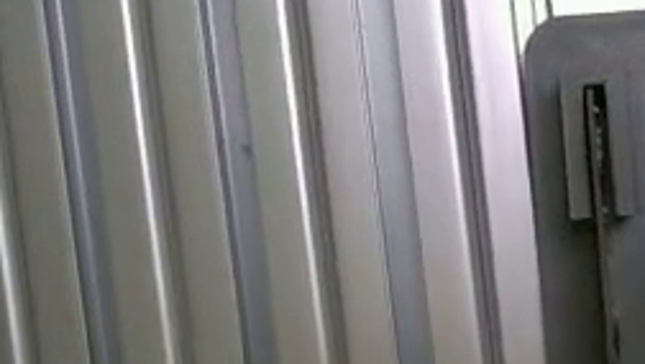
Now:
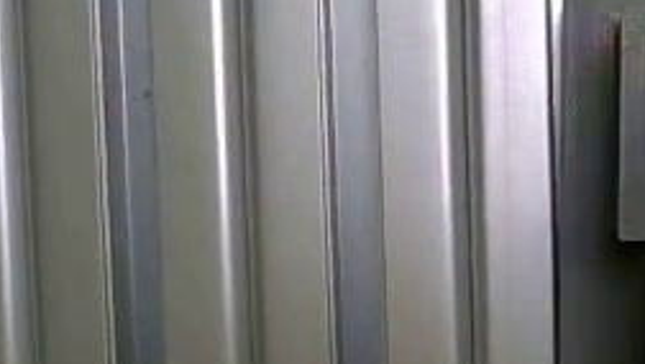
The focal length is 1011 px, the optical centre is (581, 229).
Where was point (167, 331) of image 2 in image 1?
[274, 307]
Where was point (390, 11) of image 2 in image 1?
[409, 74]
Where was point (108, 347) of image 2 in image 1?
[235, 321]
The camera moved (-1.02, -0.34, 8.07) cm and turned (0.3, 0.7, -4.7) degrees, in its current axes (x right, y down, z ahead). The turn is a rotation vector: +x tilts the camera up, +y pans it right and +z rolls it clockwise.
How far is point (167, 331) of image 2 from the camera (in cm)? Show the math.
In image 1: (274, 307)
Lens distortion: small
With the camera's turn undone = (274, 307) rotated by (-0.3, -0.7, 4.7) degrees = (255, 287)
Shift in x = 255 - 167 = 88 px
Pixels from centre = 255 - 581 = -326 px
Depth = (focal length * move right - pixels from centre * move ahead) / shift = (1011 * (-1.02) - (-326) * 8.07) / 88 = (-1031.22 - (-2630.82)) / 88 = 1599.6 / 88 = 18.2 cm
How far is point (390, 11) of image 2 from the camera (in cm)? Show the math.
In image 1: (409, 74)
Lens distortion: small
With the camera's turn undone = (409, 74) rotated by (-0.3, -0.7, 4.7) degrees = (410, 65)
Shift in y = 65 - 11 = 54 px
Pixels from centre = 65 - 229 = -164 px
Depth = (focal length * move down - pixels from centre * move ahead) / shift = (1011 * (-0.34) - (-164) * 8.07) / 54 = (-343.74 - (-1323.48)) / 54 = 979.74 / 54 = 18.1 cm
